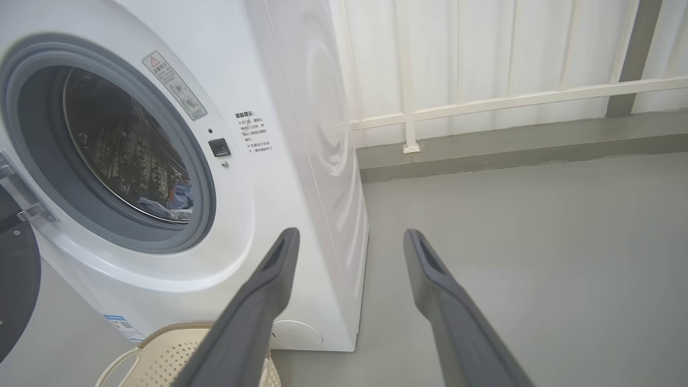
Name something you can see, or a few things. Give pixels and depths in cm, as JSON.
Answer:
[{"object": "white railing", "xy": [511, 99], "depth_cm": 110.8}]

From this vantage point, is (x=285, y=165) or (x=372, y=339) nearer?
(x=285, y=165)

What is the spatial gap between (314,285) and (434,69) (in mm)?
1115

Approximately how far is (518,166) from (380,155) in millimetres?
594

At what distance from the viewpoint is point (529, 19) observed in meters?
0.977

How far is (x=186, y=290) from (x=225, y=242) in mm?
153

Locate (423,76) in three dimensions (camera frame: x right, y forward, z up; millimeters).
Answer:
(363, 1157, 607)

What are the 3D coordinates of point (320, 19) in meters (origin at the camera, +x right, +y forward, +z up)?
(-0.040, 0.503, 0.374)

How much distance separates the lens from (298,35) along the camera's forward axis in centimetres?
37.3

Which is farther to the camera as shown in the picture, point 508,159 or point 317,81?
point 508,159

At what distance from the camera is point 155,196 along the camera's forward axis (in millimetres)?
634

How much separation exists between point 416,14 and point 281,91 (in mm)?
1059

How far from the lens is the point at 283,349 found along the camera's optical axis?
0.577m

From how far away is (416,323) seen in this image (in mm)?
597

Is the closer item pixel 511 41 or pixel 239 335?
pixel 239 335

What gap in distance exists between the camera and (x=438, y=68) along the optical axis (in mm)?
1132

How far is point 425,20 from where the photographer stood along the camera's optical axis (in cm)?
104.9

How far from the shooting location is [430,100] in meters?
1.206
